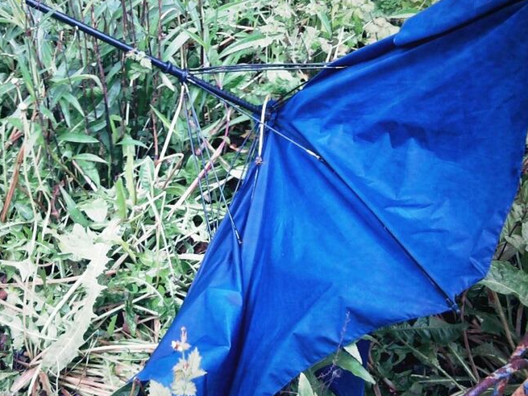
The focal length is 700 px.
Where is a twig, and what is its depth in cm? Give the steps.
Position in the image: (12, 184)
Endpoints: (2, 222), (23, 143)
Size in the image = sqrt((23 - 2)**2 + (222 - 143)**2) = 82 px
Physical size ~ 11.0 cm
Distance = focal length * physical size / size in the image = 700 * 11.0 / 82 = 93.9 cm
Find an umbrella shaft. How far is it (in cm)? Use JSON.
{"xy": [44, 9], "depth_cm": 87.4}
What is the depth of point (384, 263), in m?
0.713
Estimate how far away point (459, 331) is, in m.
0.848
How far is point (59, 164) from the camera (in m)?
0.973
